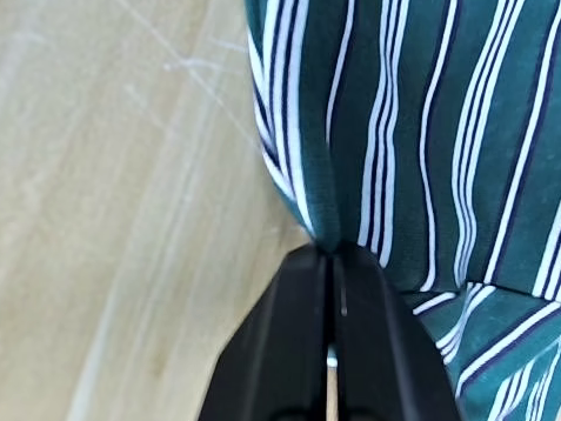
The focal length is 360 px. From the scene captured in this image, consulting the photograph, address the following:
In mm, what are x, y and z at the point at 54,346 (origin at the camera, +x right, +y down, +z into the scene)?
(-46, 28, 74)

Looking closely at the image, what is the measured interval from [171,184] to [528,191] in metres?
0.124

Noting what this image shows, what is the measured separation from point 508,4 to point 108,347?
15.5 centimetres

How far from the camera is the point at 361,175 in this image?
0.339 feet

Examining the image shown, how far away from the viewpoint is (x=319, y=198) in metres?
0.096

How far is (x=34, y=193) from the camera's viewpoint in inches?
2.81

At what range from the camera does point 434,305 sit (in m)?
0.116

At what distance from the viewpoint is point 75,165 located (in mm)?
76

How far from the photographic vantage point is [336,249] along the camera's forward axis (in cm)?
9.1

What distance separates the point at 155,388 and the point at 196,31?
3.46 inches

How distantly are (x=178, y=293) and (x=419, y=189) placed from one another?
77 mm

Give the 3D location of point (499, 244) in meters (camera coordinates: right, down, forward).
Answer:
(0.080, 0.012, 0.127)

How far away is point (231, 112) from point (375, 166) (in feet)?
0.145

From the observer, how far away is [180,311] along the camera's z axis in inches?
3.53

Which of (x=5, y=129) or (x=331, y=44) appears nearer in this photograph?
(x=5, y=129)

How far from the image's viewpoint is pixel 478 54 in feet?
0.383

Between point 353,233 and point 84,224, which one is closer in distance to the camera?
point 84,224

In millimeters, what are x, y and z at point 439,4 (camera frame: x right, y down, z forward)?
(49, -63, 110)

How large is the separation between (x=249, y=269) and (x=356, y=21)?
0.073 meters

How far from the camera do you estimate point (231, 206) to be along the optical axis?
95 millimetres
